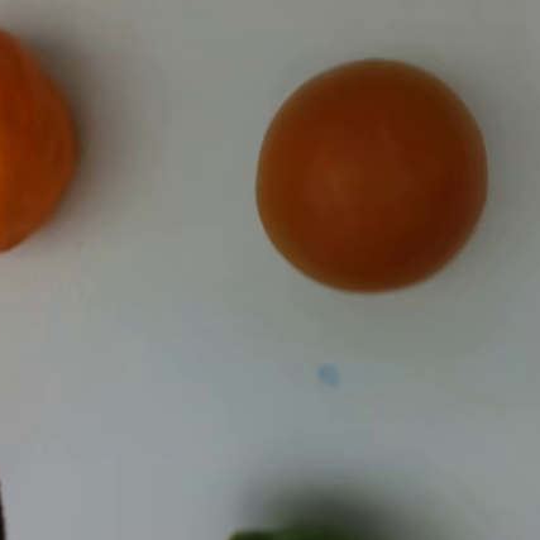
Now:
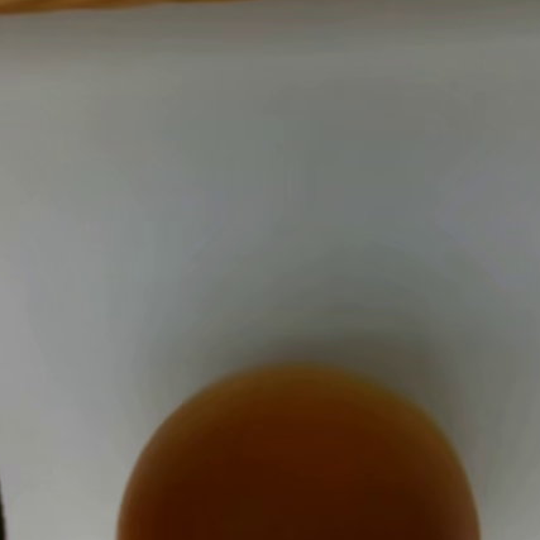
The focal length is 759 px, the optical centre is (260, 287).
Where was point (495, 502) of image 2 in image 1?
[481, 233]
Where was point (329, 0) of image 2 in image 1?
out of view
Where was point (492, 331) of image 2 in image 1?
[512, 116]
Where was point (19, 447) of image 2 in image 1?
[169, 122]
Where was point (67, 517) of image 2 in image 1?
[190, 177]
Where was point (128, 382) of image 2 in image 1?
[252, 95]
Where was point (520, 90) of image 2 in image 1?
out of view
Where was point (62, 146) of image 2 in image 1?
out of view
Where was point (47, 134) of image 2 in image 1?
out of view
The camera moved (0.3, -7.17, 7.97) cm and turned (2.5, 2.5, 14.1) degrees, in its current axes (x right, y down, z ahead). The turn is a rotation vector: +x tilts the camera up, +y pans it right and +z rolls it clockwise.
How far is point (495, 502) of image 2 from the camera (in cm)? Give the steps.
Same point in image 1: (481, 233)
Lens distortion: small
With the camera's turn undone = (481, 233) rotated by (-2.5, -2.5, -14.1) degrees = (430, 219)
Disparity in y = 219 - 502 = -283 px
Pixels from centre = 219 - 287 = -68 px
Depth = (focal length * move down - pixels from centre * move ahead) / disparity = (759 * (-7.17) - (-68) * 7.97) / (-283) = (-5442.03 - (-541.96)) / (-283) = -4900.07 / (-283) = 17.3 cm
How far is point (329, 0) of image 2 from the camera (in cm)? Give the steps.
Same point in image 1: out of view, so can't triangulate
Estimated depth ~ 17.7 cm
